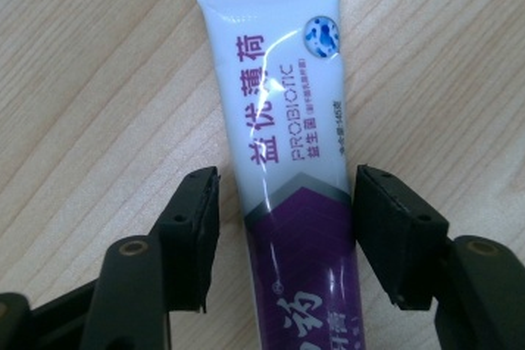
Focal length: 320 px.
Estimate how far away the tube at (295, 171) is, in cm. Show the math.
True span: about 3.3 cm
Edges: (235, 177), (346, 167)
Apparent span = sqrt((346 - 235)^2 + (177 - 167)^2) = 111 px
Distance from the camera = focal length * true span / apparent span = 320 * 3.3 / 111 = 9.5 cm
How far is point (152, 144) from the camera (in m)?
0.114
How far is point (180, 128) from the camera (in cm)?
11.2
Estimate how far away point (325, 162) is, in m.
0.094
